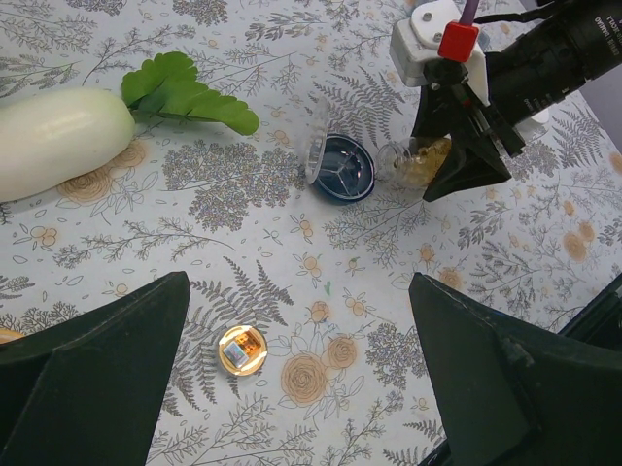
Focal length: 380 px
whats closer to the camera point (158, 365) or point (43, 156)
point (158, 365)
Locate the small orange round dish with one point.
(242, 349)
